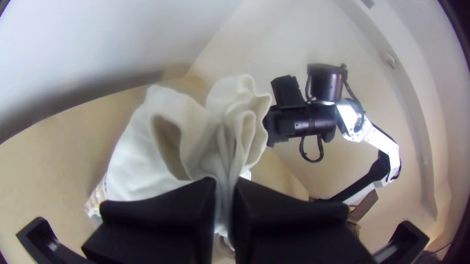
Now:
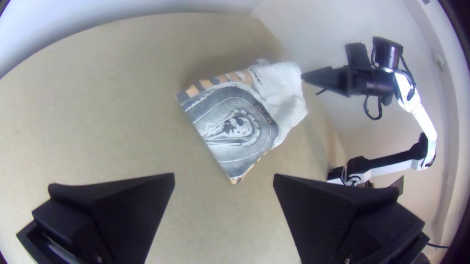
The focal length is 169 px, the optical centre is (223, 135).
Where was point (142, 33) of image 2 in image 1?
[78, 129]
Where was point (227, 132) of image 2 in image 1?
hidden
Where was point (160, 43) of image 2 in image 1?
[96, 138]
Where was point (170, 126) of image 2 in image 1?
hidden
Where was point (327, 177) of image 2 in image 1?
hidden
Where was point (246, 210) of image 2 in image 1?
out of view
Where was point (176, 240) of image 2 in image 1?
out of view
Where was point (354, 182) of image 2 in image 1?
hidden
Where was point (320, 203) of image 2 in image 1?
on the gripper
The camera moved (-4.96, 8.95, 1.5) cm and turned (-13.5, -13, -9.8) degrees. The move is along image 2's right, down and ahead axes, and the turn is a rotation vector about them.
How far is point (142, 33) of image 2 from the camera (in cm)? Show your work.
Match in image 1: (78, 129)
Lens distortion: too large to triangulate
Estimated depth ~ 27.4 cm
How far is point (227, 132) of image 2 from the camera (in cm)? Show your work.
Match in image 1: hidden, so can't triangulate
Estimated depth ~ 25.0 cm
